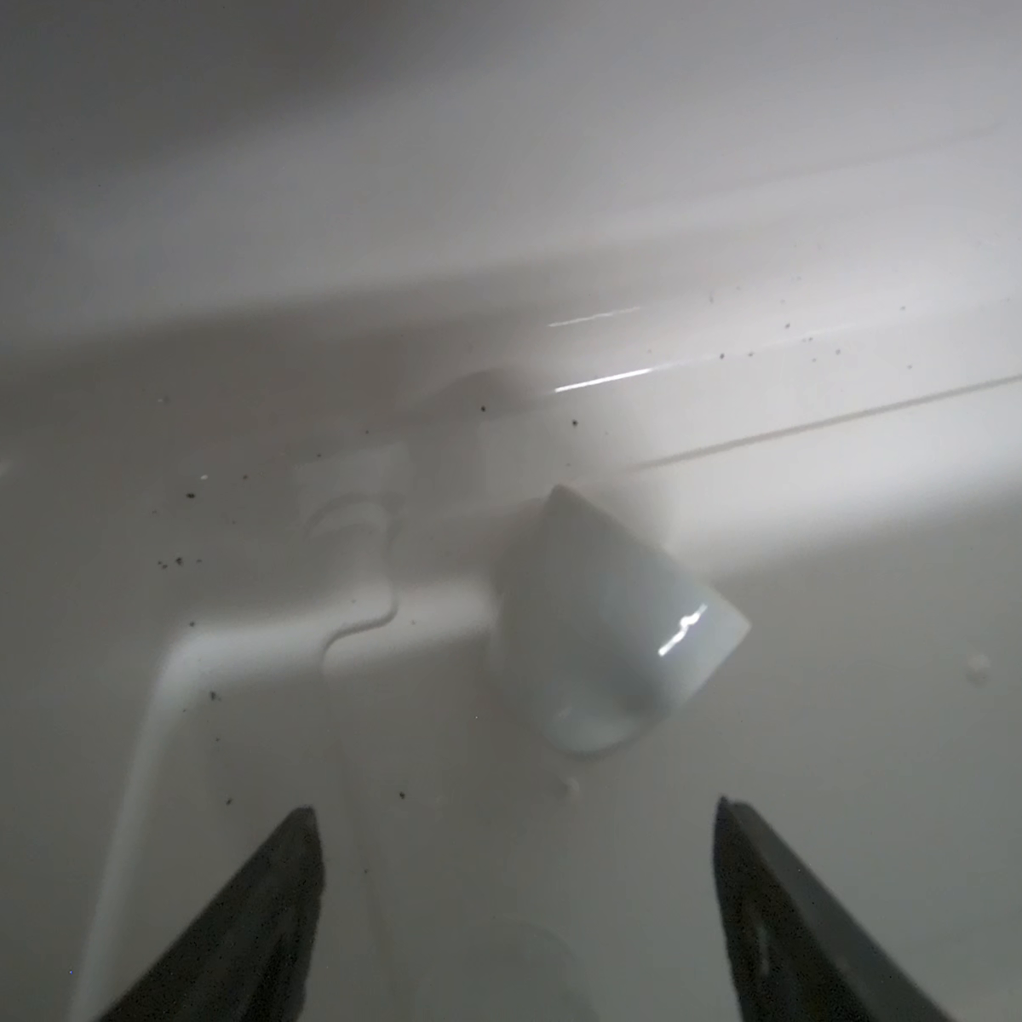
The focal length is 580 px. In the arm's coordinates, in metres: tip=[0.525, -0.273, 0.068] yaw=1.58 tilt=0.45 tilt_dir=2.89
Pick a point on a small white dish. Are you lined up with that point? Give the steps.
Small white dish: at (616, 633)
Going straight down, the gripper lands at: (490, 732)
Error right in the picture ≈ 0.030 m
Error up in the picture ≈ 0.022 m
Picture right, in the arm's axes = (cos(yaw), sin(yaw)) = (cos(1.58), sin(1.58)) = (-0.009, 1.000)
Picture up, in the arm's axes = (-sin(yaw), cos(yaw)) = (-1.000, -0.009)
Move = error right × picture right + error up × picture up = 0.030 × (-0.009, 1.000) + 0.022 × (-1.000, -0.009) = (-0.022, 0.030) m
New position = tip + move = (0.525, -0.273) + (-0.022, 0.030) = (0.503, -0.243) m
Distance to move = √((-0.022)² + 0.030²) = 0.037 m
Lined up (within 0.02 m)? 0.037 ≥ 0.02, so no
